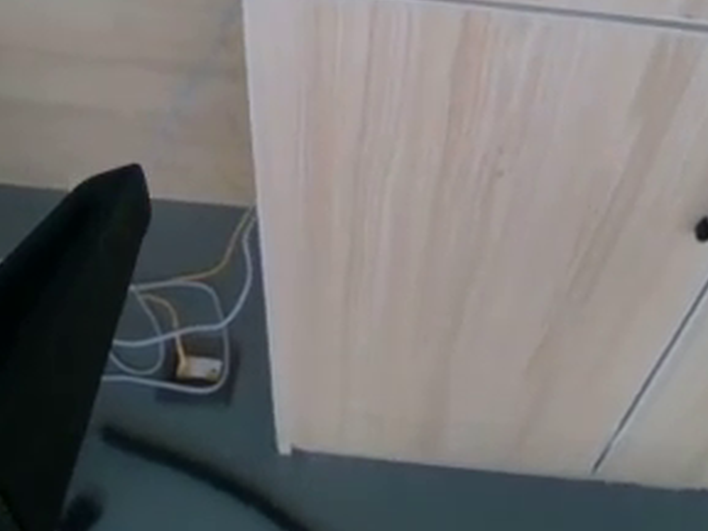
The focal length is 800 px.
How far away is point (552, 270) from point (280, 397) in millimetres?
414

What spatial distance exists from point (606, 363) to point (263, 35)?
0.55m

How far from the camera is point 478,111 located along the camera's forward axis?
2.138 ft

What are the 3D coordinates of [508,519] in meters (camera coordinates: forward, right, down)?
(1.138, 0.215, 0.352)

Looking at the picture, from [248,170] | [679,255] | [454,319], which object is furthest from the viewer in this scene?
[248,170]

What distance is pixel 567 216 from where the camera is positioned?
73.7 cm

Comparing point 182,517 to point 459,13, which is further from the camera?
point 182,517

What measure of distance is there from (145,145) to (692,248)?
923mm

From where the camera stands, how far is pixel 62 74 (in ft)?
4.17

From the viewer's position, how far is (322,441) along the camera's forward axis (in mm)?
1139

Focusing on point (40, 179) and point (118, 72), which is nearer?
point (118, 72)

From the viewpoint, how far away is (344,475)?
1188mm

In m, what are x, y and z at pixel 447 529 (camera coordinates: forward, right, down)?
(1.136, 0.130, 0.363)

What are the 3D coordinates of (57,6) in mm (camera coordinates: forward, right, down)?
(1172, -419, -368)

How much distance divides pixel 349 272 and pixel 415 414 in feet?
0.98

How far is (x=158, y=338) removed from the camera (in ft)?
4.29

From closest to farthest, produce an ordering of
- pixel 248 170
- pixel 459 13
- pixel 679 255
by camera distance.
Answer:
1. pixel 459 13
2. pixel 679 255
3. pixel 248 170

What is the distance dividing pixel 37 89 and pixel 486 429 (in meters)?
0.86

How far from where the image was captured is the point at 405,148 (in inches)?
27.26

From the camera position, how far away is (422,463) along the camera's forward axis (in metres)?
1.18

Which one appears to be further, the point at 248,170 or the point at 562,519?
the point at 248,170

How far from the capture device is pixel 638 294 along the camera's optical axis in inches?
32.22

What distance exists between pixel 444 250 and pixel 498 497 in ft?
1.68
